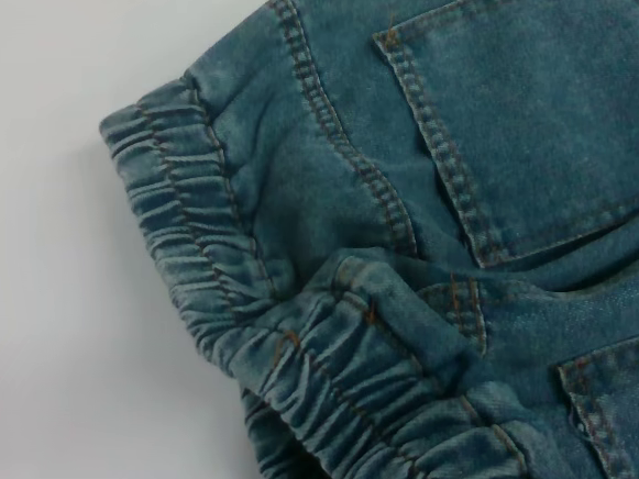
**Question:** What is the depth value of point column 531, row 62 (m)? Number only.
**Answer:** 0.299

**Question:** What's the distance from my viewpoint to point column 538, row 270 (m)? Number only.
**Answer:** 0.271

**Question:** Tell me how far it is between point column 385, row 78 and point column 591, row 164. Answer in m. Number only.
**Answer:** 0.094

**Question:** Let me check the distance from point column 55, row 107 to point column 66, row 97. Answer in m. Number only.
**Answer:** 0.007

